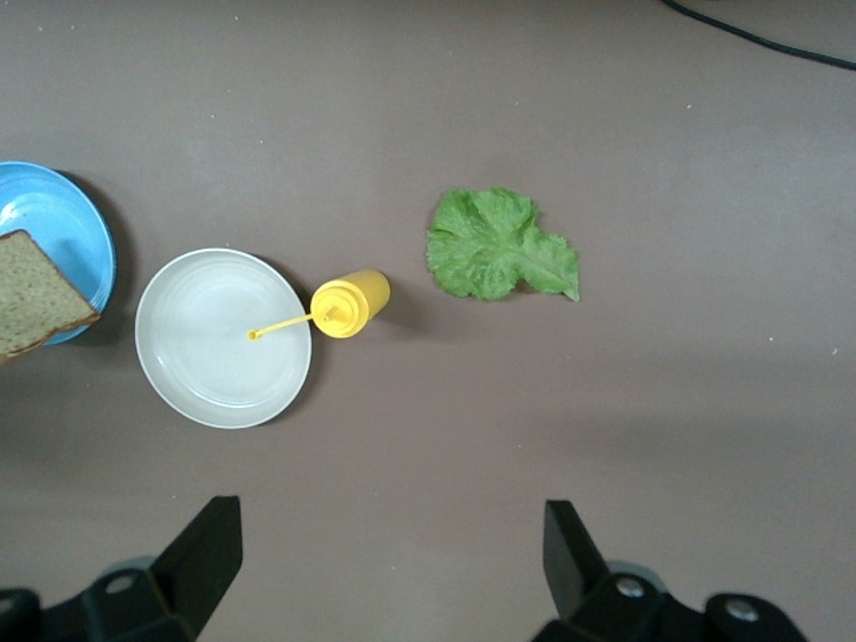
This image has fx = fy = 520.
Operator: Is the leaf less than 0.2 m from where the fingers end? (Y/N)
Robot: N
